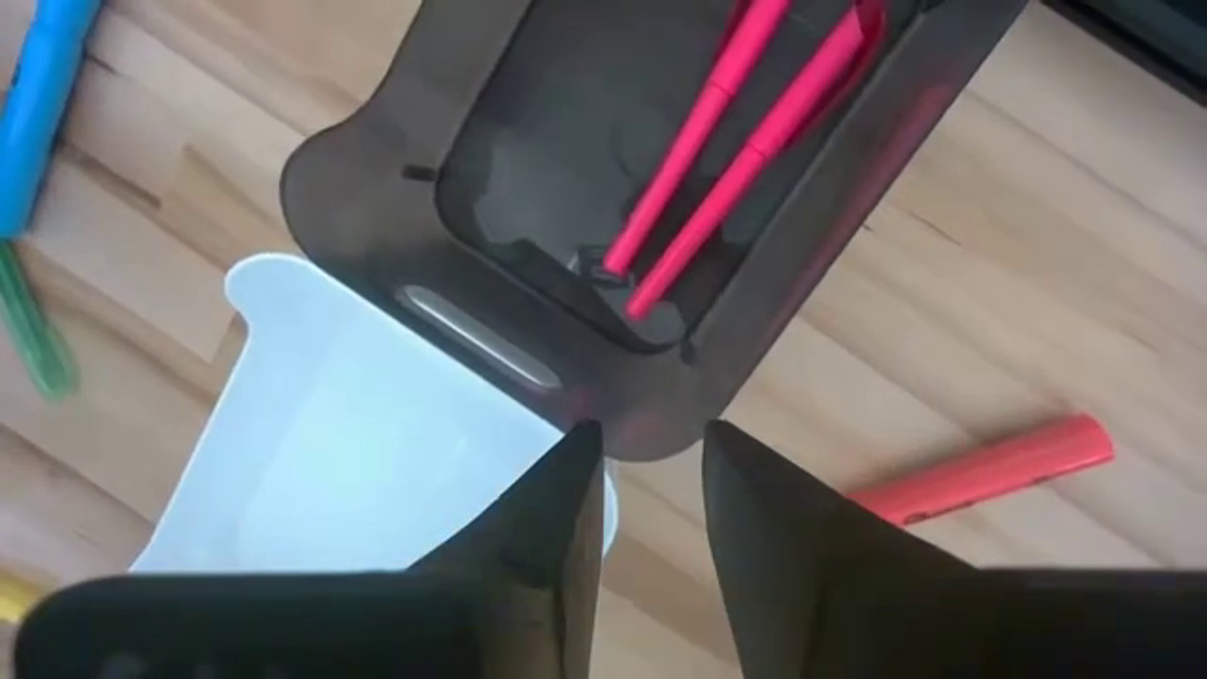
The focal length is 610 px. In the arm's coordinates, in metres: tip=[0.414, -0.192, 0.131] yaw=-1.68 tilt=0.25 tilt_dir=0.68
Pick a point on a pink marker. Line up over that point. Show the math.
Pink marker: pixel (710, 110)
Where the gripper would land: (690, 329)
Offset right in the image ~ 0.004 m
Offset up in the image ~ 0.081 m
Image right, in the arm's axes = (cos(yaw), sin(yaw)) = (cos(-1.68), sin(-1.68)) = (-0.109, -0.994)
Image up, in the arm's axes = (-sin(yaw), cos(yaw)) = (0.994, -0.109)
Move = offset right * image right + offset up * image up = 0.004 * (-0.109, -0.994) + 0.081 * (0.994, -0.109) = (0.080, -0.013) m
Target = tip + move = (0.414, -0.192) + (0.080, -0.013) = (0.494, -0.205) m
Length of the move = sqrt(0.080**2 + (-0.013)**2) = 0.081 m
Lined up before moving (within 0.02 m)? 0.081 >= 0.02, so no
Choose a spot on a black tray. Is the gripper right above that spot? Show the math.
Black tray: pixel (459, 197)
Where the gripper would land: (690, 329)
Offset right in the image ~ -0.094 m
Offset up in the image ~ 0.051 m
Image right, in the arm's axes = (cos(yaw), sin(yaw)) = (cos(-1.68), sin(-1.68)) = (-0.109, -0.994)
Image up, in the arm's axes = (-sin(yaw), cos(yaw)) = (0.994, -0.109)
Move = offset right * image right + offset up * image up = -0.094 * (-0.109, -0.994) + 0.051 * (0.994, -0.109) = (0.061, 0.088) m
Target = tip + move = (0.414, -0.192) + (0.061, 0.088) = (0.475, -0.104) m
Length of the move = sqrt(0.061**2 + 0.088**2) = 0.107 m
Lined up (within 0.02 m)? 0.107 >= 0.02, so no
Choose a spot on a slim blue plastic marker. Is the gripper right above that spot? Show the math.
Slim blue plastic marker: pixel (51, 49)
Where the gripper would land: (690, 329)
Offset right in the image ~ -0.255 m
Offset up in the image ~ 0.109 m
Image right, in the arm's axes = (cos(yaw), sin(yaw)) = (cos(-1.68), sin(-1.68)) = (-0.109, -0.994)
Image up, in the arm's axes = (-sin(yaw), cos(yaw)) = (0.994, -0.109)
Move = offset right * image right + offset up * image up = -0.255 * (-0.109, -0.994) + 0.109 * (0.994, -0.109) = (0.136, 0.242) m
Target = tip + move = (0.414, -0.192) + (0.136, 0.242) = (0.550, 0.050) m
Length of the move = sqrt(0.136**2 + 0.242**2) = 0.278 m
Lined up (within 0.02 m)? 0.278 >= 0.02, so no
